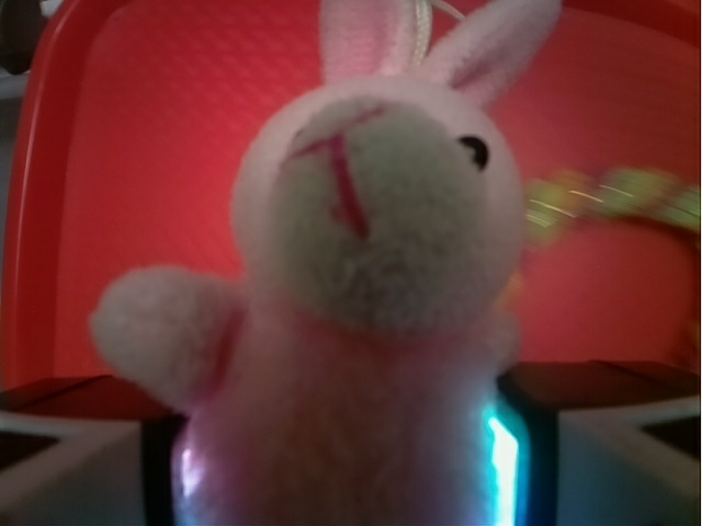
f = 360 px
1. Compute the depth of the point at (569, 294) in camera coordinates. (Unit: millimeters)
156 millimeters
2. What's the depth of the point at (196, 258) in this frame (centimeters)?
16.2 centimeters
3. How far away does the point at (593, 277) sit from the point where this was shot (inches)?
6.1 inches
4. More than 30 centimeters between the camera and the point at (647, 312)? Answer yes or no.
No
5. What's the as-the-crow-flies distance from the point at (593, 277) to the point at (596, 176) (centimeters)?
4.5 centimeters
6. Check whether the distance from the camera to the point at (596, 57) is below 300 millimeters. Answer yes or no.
Yes
